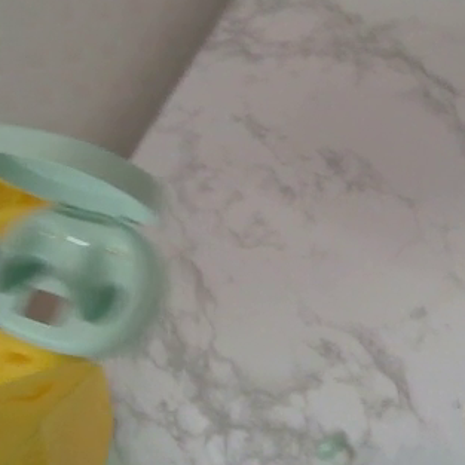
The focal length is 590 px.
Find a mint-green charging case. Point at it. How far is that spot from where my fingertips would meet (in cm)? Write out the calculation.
Where the fingertips would meet: at (289, 392), depth ≈ 9.3 cm
Mint-green charging case: at (70, 280), depth ≈ 15.9 cm
Forward = object depth - fingertip depth = 15.9 - 9.3 = 6.6 cm
Right of the fingertips ≈ -5.9 cm
Down from the fingertips ≈ -0.5 cm
Total distance = √(forward² + right² + down²) = √(6.6² + (-5.9)² + (-0.5)²) = 8.9 cm
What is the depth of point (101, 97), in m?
0.791
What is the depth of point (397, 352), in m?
0.445
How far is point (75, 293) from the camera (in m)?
0.158
